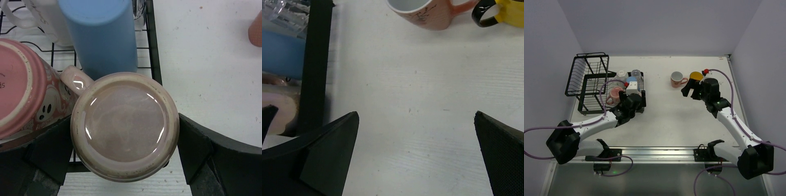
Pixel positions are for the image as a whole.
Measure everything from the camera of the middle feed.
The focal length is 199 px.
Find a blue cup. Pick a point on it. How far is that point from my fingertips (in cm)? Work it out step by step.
Where the fingertips would meet: pixel (415, 110), depth ≈ 14.9 cm
Blue cup: pixel (274, 53), depth ≈ 33.0 cm
Forward = object depth - fingertip depth = 33.0 - 14.9 = 18.1 cm
Right of the fingertips ≈ -23.8 cm
Down from the fingertips ≈ -7.4 cm
Straight-line distance = √(forward² + right² + down²) = √(18.1² + (-23.8)² + (-7.4)²) = 30.8 cm
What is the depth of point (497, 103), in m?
0.28
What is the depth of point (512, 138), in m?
0.09
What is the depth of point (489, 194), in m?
0.27
